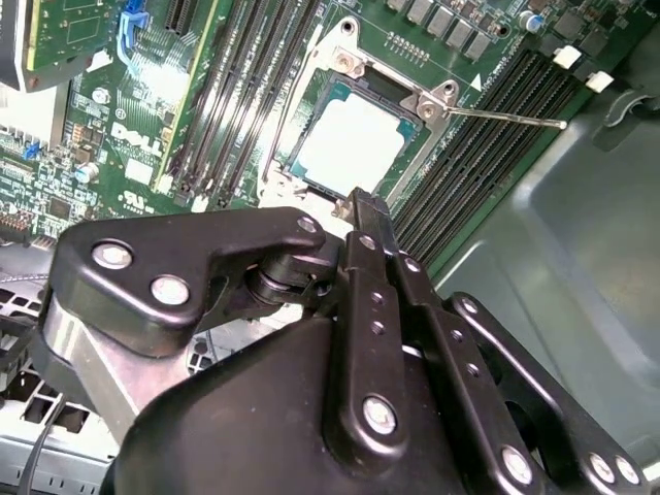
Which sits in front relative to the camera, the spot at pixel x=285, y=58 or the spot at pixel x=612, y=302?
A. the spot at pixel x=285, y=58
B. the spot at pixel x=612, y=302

B. the spot at pixel x=612, y=302

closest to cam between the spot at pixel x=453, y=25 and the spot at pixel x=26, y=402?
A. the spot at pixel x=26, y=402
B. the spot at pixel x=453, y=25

B. the spot at pixel x=453, y=25

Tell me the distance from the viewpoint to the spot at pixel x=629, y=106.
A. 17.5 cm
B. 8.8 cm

A. 17.5 cm

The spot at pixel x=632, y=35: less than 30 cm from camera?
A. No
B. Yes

B. Yes

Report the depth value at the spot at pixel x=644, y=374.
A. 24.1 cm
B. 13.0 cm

B. 13.0 cm

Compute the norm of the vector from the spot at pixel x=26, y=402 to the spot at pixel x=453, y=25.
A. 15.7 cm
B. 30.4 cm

B. 30.4 cm

